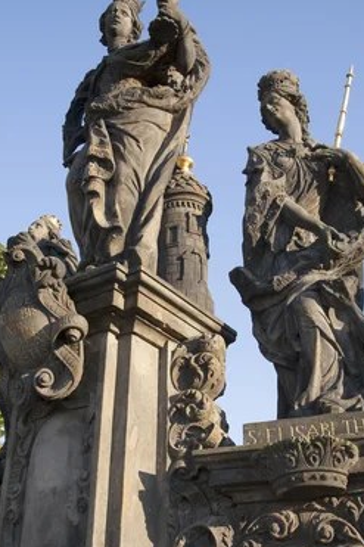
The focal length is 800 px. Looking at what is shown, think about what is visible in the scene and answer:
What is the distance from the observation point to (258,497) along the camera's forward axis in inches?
185

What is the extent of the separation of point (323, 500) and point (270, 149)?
116 inches

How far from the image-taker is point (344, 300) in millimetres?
5531

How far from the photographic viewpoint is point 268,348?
567 centimetres

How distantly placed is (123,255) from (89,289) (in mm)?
396

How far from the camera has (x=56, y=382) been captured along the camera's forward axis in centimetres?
495

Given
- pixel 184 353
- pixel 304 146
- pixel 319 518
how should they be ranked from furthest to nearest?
pixel 304 146 → pixel 184 353 → pixel 319 518

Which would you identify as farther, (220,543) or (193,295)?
(193,295)

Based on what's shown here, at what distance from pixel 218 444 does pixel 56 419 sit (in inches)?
41.3

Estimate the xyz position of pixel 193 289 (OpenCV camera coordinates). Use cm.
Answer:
(9, 12, 609)

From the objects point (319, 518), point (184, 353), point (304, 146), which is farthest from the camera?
point (304, 146)

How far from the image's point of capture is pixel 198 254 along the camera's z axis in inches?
247

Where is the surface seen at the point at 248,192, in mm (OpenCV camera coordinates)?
(518, -630, 6275)

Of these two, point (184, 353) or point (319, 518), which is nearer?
point (319, 518)

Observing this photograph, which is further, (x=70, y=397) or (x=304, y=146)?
(x=304, y=146)

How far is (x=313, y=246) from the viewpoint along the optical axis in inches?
232

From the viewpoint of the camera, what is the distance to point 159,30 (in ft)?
20.7

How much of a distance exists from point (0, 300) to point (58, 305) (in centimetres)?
54

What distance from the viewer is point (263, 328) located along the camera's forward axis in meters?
5.76

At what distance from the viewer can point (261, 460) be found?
463 centimetres

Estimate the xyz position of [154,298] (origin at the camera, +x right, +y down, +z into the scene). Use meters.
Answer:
(-0.18, 0.16, 5.24)

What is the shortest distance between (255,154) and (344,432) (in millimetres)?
2536

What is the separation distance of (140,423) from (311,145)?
2.79m
